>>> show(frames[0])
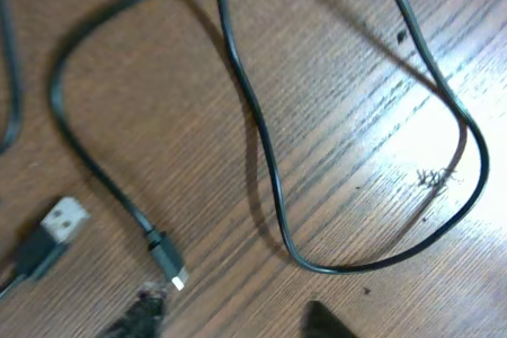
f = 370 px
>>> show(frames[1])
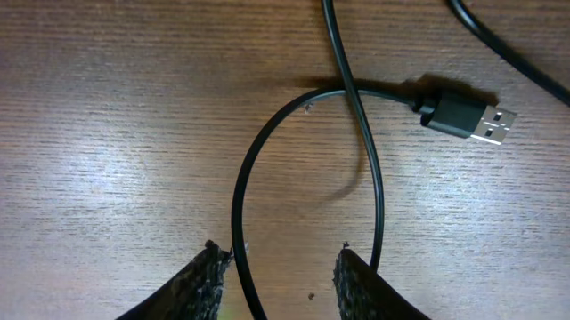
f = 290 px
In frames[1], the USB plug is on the right.
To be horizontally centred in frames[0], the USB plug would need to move right.
